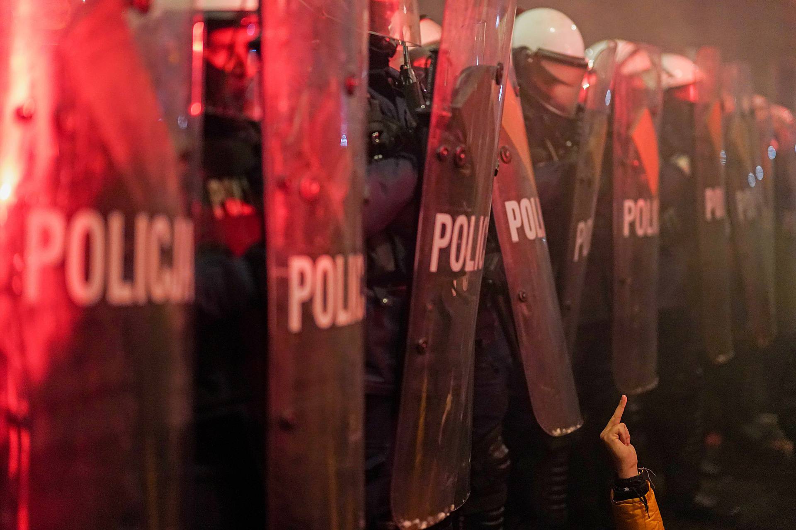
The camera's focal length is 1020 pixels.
<question>Between the riot shield near (533, 279) and the face shield visor near (233, 68), what's closest to the camera? Tell me briefly.</question>
<answer>the face shield visor</answer>
<question>Which is closer to the camera if you compare the riot police officer near (687, 285) and the white helmet near (550, 58)? Tell me briefly.</question>
<answer>Should be the white helmet.</answer>
<question>How long is the white helmet near (550, 58), in m? No need to be exact. Tell me briefly.</question>
<answer>Roughly 0.3 m.</answer>
<question>How much is the width of the white helmet near (550, 58), in m? No need to be exact. Tell me briefly.</question>
<answer>The white helmet near (550, 58): about 0.2 m.</answer>
<question>Can u tell how long the riot police officer near (687, 285) is
(Unit: m) No need to be exact. Answer in a sentence.</question>
<answer>I make the riot police officer near (687, 285) about 1.6 m.</answer>
